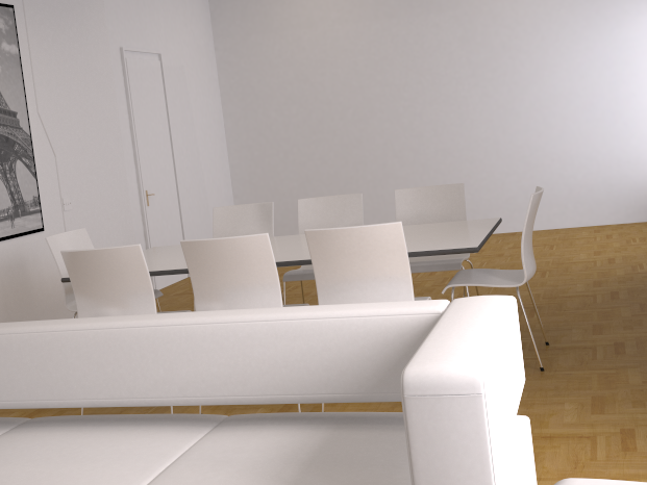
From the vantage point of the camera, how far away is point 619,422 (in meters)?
4.08

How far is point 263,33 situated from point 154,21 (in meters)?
1.71

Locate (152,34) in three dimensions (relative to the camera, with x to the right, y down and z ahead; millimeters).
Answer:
(-1812, -2205, 9608)

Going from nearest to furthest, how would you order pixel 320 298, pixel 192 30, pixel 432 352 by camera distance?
pixel 432 352, pixel 320 298, pixel 192 30

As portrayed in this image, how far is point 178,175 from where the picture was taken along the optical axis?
9974 millimetres

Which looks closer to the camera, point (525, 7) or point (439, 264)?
point (439, 264)

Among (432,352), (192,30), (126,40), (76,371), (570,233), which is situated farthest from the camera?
(192,30)

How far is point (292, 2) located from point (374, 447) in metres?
9.00

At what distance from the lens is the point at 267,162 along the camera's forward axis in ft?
36.9

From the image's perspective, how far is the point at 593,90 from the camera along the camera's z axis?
10.1 m

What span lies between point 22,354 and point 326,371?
1.05 m

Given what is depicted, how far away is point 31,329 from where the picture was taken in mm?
3030

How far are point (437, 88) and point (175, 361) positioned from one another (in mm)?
8159

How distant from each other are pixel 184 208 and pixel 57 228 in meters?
2.79

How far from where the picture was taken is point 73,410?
5183 mm

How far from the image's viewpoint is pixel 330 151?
1098 centimetres

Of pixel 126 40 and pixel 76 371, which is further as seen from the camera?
pixel 126 40

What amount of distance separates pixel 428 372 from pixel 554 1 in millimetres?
8845

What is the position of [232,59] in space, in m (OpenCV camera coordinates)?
(-1.11, -2.24, 11.16)

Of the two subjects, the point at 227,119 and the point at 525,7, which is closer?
the point at 525,7

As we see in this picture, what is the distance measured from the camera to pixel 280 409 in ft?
15.7

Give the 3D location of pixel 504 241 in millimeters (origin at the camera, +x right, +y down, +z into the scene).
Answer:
(1898, -12, 9858)

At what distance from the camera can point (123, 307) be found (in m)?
4.83
